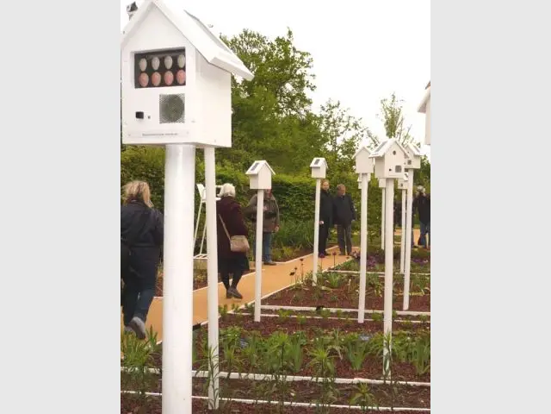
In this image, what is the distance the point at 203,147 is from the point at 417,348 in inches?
110

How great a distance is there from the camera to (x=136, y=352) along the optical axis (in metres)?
5.04

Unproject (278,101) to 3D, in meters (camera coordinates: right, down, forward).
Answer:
(0.10, -3.52, 22.78)

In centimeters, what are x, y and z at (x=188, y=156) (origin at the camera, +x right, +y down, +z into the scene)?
(-50, -29, 388)

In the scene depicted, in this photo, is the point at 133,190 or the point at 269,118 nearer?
the point at 133,190

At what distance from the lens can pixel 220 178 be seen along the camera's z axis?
551 inches

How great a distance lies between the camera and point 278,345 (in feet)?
18.4

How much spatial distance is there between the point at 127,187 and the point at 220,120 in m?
2.94

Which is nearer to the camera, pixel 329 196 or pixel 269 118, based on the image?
pixel 329 196

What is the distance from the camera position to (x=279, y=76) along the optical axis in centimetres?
2247

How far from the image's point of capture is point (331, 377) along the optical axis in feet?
16.3

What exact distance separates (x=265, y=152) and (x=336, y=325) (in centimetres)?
1225

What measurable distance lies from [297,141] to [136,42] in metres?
16.8

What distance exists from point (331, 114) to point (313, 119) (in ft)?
5.03

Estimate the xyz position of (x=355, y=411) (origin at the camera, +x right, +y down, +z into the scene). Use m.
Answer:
(0.56, 1.41, 4.71)

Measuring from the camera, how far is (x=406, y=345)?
20.1 feet

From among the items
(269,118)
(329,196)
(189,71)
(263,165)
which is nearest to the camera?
(189,71)

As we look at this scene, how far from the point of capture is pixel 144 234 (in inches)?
258

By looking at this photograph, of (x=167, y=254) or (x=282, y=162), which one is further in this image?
(x=282, y=162)

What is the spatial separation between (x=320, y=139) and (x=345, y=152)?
241cm

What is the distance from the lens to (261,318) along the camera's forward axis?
810 cm

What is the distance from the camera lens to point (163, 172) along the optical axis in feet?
32.6

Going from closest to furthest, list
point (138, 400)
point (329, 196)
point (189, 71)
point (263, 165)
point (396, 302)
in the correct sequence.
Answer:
point (189, 71) < point (138, 400) < point (263, 165) < point (396, 302) < point (329, 196)
